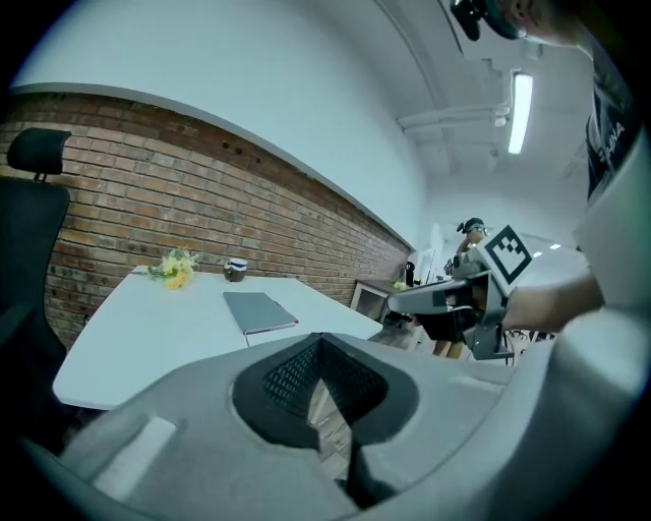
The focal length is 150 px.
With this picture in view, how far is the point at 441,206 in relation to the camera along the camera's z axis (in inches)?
97.65

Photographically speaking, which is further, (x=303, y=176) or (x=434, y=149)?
(x=434, y=149)

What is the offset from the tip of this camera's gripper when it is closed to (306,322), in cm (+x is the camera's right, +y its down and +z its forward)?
(-5.2, 14.3, 33.8)

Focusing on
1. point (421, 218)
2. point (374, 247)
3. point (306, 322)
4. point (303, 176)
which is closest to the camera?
point (306, 322)

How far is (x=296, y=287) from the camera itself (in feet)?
2.554

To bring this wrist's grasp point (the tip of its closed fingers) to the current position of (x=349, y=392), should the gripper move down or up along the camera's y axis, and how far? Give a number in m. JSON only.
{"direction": "down", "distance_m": 0.026}

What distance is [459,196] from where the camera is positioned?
88.15 inches

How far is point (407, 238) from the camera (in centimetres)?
222.0

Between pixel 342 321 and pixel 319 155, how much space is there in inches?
36.68

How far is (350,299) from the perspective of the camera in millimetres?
1665

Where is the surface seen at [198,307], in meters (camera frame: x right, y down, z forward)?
(-0.323, 0.132, 0.333)

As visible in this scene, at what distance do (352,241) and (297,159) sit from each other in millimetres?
918

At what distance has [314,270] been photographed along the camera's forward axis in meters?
1.211

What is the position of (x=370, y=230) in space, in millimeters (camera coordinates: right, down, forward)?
(557, -310, 1666)

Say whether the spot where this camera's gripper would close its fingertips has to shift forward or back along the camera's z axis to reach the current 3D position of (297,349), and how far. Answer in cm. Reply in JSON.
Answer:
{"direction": "back", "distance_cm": 2.8}

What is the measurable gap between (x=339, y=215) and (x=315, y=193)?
30.1 centimetres

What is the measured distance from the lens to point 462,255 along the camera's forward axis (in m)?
0.170

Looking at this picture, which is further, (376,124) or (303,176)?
(376,124)

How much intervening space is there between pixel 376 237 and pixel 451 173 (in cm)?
248.1

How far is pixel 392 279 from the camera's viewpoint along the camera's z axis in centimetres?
247.5

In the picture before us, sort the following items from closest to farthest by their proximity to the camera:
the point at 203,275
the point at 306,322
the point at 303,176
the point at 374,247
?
the point at 306,322, the point at 203,275, the point at 303,176, the point at 374,247

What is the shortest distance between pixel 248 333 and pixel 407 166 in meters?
2.513

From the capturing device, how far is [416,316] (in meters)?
0.191

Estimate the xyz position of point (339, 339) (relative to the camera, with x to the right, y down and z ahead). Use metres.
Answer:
(0.012, 0.055, 0.096)

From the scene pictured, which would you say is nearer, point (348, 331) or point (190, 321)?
point (190, 321)

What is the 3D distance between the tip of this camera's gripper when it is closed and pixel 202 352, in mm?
267

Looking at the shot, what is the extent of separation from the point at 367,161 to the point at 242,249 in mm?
1230
